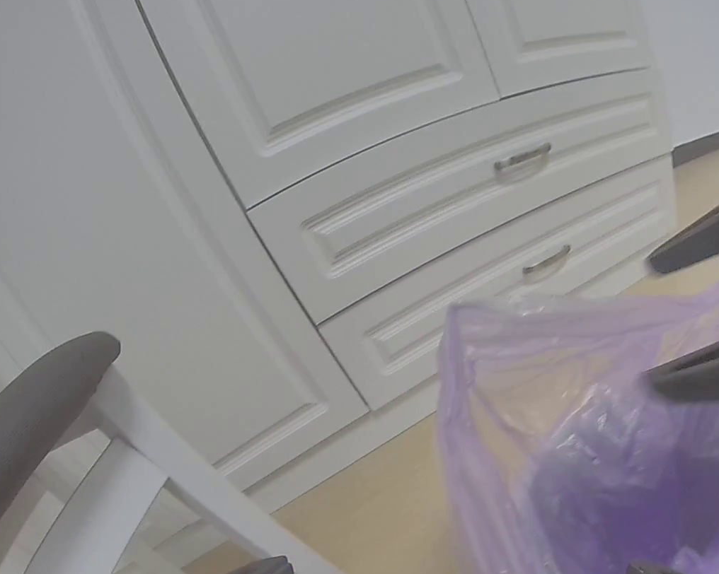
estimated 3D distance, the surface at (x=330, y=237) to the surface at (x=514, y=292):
32 centimeters
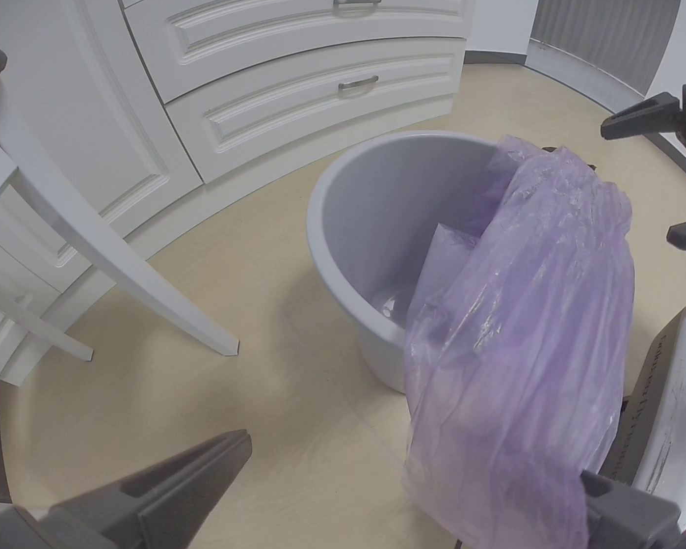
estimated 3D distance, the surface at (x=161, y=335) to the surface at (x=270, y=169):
42 centimeters
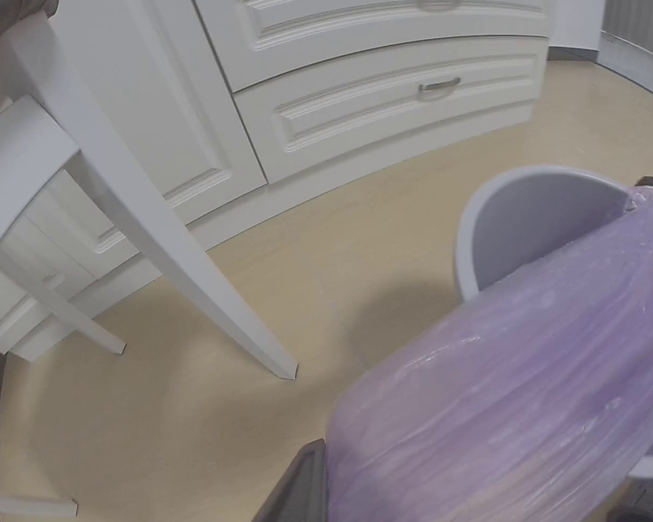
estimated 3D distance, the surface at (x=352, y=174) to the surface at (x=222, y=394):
50 centimeters
